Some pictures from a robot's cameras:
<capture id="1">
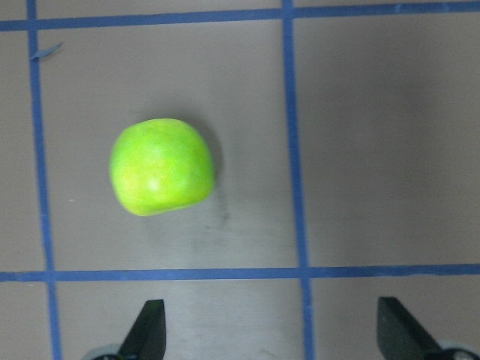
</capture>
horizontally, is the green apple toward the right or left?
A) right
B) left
B
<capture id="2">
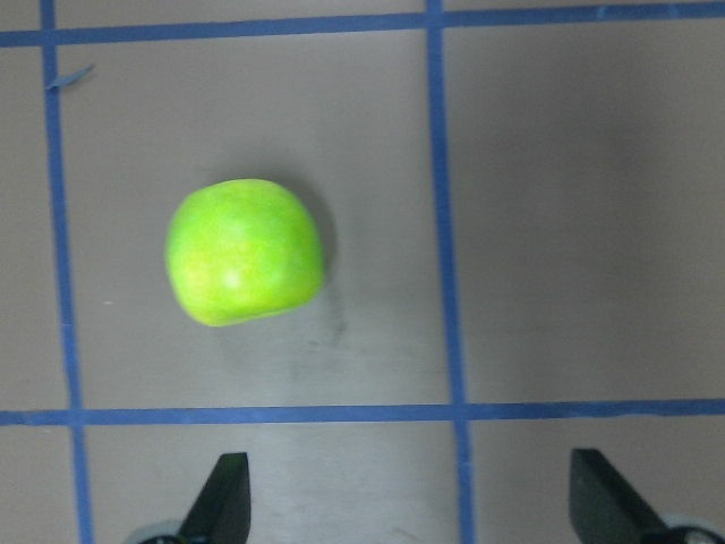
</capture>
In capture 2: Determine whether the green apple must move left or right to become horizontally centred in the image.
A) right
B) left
A
